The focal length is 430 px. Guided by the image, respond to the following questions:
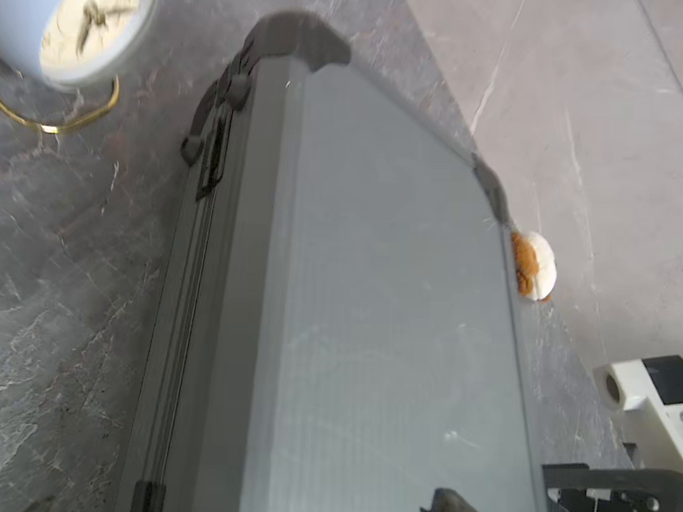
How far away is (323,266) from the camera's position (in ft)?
0.582

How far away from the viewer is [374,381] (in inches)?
7.04

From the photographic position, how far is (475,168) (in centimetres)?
32.5

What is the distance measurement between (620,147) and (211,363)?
23.68 inches

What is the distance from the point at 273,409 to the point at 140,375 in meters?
0.103

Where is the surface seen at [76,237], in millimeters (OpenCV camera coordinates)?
(-138, -10, 198)

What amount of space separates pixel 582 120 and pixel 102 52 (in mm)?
571

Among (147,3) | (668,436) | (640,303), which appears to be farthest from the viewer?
(640,303)

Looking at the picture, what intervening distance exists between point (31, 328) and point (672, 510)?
354mm

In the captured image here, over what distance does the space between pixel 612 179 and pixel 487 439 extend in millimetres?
484

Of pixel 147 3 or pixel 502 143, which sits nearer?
pixel 147 3

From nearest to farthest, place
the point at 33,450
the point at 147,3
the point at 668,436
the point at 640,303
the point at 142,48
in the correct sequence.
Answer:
the point at 33,450 → the point at 147,3 → the point at 142,48 → the point at 668,436 → the point at 640,303

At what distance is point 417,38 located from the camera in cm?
60.6

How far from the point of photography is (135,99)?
0.252 meters

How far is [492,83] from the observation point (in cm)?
63.2

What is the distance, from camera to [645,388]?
0.338 m

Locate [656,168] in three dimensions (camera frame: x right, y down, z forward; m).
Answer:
(0.345, -0.089, 0.587)

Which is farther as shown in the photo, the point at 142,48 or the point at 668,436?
the point at 668,436

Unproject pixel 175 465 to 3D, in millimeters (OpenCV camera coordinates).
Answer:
(-56, 66, 130)

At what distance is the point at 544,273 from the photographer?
0.554 meters

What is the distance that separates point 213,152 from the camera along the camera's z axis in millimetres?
214

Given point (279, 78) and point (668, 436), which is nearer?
point (279, 78)

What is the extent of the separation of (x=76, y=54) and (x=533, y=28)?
56.0 centimetres
